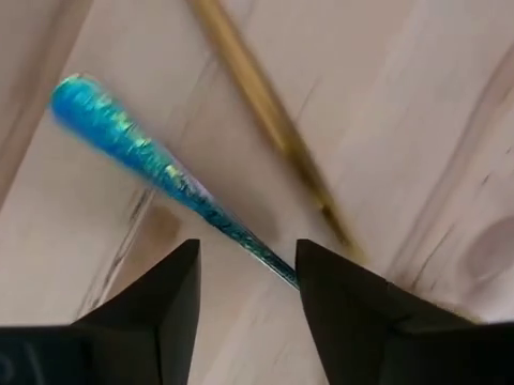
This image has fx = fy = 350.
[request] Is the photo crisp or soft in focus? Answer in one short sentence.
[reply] The photo is soft and somewhat blurry.
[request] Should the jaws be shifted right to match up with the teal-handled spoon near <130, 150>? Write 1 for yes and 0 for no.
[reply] 0
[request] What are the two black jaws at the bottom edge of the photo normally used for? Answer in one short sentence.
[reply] They are normally used for gripping and picking up objects.
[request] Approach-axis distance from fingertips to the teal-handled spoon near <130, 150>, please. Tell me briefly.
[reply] Approx. 0.9 centimetres.
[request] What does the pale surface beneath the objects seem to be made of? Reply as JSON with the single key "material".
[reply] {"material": "wood"}
